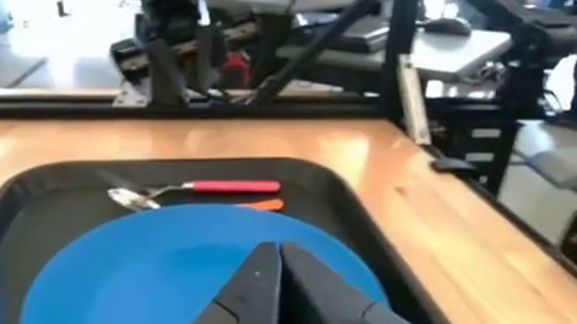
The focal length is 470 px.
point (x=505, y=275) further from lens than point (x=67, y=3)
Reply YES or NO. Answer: NO.
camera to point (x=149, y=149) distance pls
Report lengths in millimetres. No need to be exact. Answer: About 611 mm.
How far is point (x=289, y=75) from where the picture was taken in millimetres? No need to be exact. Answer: About 748 mm.
